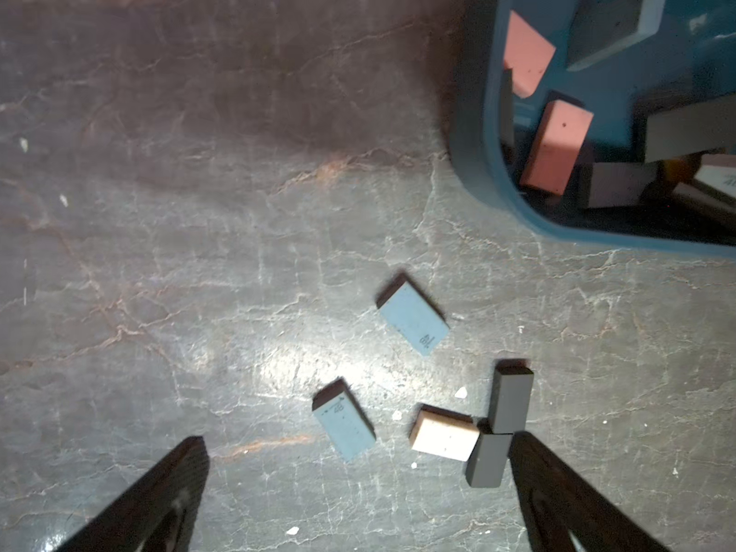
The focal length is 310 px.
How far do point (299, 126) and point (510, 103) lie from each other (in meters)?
0.11

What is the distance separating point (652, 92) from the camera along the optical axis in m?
0.19

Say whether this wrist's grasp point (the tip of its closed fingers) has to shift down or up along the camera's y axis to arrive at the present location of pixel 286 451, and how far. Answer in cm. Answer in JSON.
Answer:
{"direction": "down", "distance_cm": 6.5}

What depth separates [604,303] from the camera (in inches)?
8.88

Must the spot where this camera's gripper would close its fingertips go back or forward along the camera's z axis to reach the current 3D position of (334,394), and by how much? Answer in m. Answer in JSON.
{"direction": "forward", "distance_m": 0.108}

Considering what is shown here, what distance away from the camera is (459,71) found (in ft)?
0.54

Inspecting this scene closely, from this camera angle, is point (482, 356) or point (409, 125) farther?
point (482, 356)

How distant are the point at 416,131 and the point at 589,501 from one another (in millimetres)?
167

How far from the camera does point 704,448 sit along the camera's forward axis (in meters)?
0.28

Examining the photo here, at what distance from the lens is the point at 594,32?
160 mm

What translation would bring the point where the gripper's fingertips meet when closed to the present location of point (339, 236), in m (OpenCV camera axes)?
(-0.014, -0.072, 0.091)

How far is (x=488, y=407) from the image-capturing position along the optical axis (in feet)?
0.76

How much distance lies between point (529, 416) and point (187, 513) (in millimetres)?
235

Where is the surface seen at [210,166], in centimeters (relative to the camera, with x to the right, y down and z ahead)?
(-8.7, -5.6, 16.7)

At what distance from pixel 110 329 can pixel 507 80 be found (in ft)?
0.84

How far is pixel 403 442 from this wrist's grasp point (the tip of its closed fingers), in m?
0.15

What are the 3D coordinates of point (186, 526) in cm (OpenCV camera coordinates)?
(-5.0, 6.4, 8.3)

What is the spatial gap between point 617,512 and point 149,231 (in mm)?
214

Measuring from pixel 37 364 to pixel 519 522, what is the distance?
36.3 centimetres

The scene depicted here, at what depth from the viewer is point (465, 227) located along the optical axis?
19.7 centimetres

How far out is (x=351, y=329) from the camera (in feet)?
0.66

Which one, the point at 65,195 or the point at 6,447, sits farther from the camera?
the point at 6,447

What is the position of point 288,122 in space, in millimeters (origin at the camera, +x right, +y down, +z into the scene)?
(-44, -79, 168)

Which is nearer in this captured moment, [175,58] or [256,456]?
[175,58]

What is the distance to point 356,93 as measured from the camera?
170 millimetres
